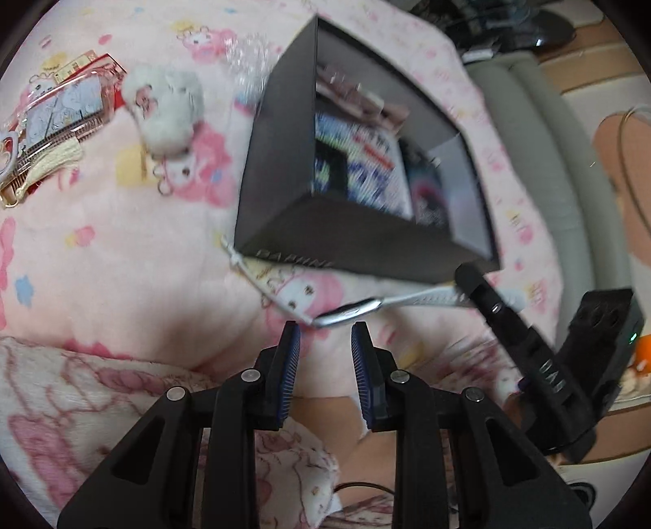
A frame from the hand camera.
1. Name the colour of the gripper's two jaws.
black
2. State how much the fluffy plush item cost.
can't tell from the photo
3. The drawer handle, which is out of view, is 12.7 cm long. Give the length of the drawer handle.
The drawer handle is 12.7 cm long.
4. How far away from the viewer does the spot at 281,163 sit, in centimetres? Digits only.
13.3
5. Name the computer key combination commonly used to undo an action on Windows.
Ctrl+Z
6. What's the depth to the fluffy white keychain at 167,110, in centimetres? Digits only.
13.0
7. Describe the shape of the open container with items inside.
It is rectangular with an open top.
